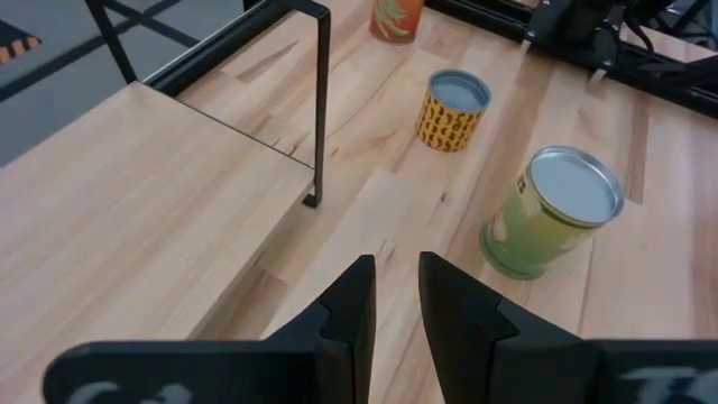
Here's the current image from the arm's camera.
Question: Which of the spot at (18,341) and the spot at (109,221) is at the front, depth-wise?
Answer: Going with the spot at (18,341).

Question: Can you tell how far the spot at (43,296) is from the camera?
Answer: Depth: 221 millimeters.

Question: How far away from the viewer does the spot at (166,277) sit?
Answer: About 237 millimeters.

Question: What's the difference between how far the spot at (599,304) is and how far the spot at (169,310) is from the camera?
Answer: Something like 88 millimeters.

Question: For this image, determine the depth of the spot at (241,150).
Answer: It's about 302 millimeters away.

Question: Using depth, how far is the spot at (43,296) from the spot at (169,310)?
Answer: Roughly 76 millimeters.

